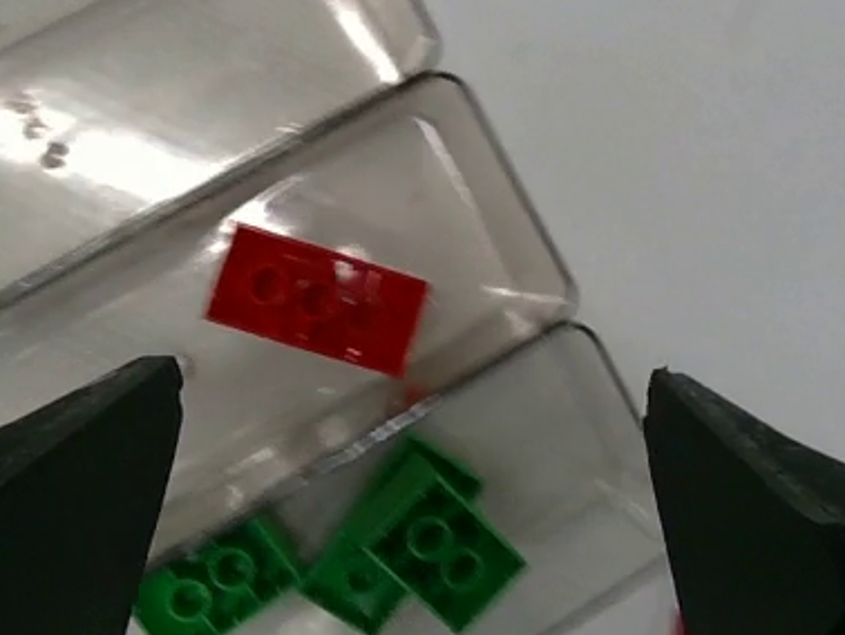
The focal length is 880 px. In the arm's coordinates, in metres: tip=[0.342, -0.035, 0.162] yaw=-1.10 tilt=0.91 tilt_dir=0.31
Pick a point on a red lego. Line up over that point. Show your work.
Red lego: at (291, 291)
Where the gripper would land: (344, 347)
Offset right in the picture ~ -0.016 m
Offset up in the picture ~ 0.017 m
Picture right, in the arm's axes = (cos(yaw), sin(yaw)) = (cos(-1.10), sin(-1.10)) = (0.454, -0.891)
Picture up, in the arm's axes = (-sin(yaw), cos(yaw)) = (0.891, 0.454)
Move = offset right * picture right + offset up * picture up = -0.016 * (0.454, -0.891) + 0.017 * (0.891, 0.454) = (0.008, 0.022) m
New position = tip + move = (0.342, -0.035) + (0.008, 0.022) = (0.350, -0.013) m
Distance to move = sqrt(0.008**2 + 0.022**2) = 0.023 m
Lined up before the move (within 0.02 m)? 0.023 >= 0.02, so no
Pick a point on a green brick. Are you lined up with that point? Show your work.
Green brick: at (211, 591)
Where the gripper would land: (344, 347)
Offset right in the picture ~ -0.040 m
Offset up in the picture ~ -0.074 m
Picture right, in the arm's axes = (cos(yaw), sin(yaw)) = (cos(-1.10), sin(-1.10)) = (0.454, -0.891)
Picture up, in the arm's axes = (-sin(yaw), cos(yaw)) = (0.891, 0.454)
Move = offset right * picture right + offset up * picture up = -0.040 * (0.454, -0.891) + (-0.074) * (0.891, 0.454) = (-0.084, 0.002) m
New position = tip + move = (0.342, -0.035) + (-0.084, 0.002) = (0.258, -0.033) m
Distance to move = sqrt((-0.084)**2 + 0.002**2) = 0.084 m
Lined up (within 0.02 m)? 0.084 >= 0.02, so no
